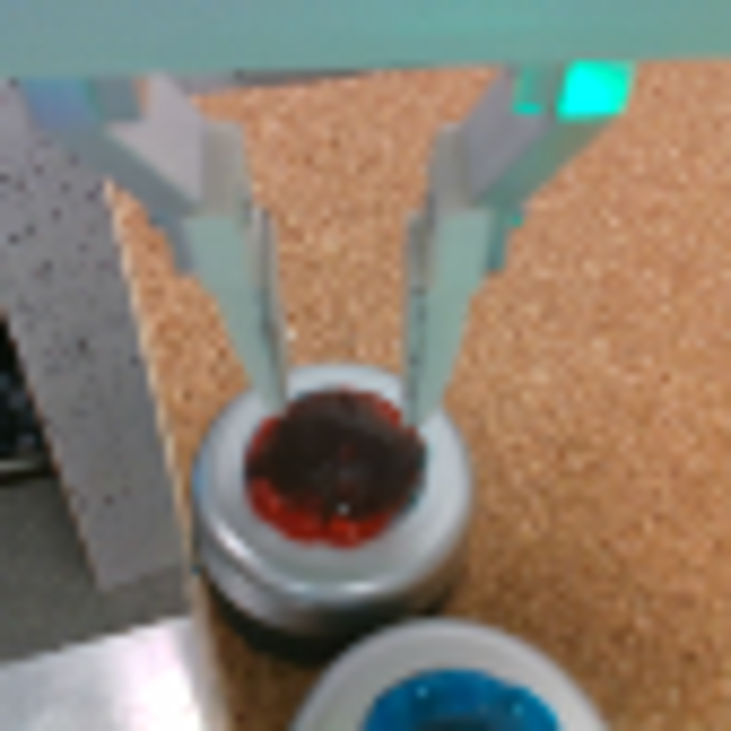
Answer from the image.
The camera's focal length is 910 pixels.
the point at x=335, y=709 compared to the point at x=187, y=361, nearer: the point at x=335, y=709
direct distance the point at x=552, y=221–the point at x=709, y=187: 6.6 centimeters
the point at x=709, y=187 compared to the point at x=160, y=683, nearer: the point at x=709, y=187
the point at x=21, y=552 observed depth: 167.7 centimeters
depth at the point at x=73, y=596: 162.1 centimeters
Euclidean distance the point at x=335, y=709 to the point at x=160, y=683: 51.5 centimeters
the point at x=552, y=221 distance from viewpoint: 33.0 centimeters
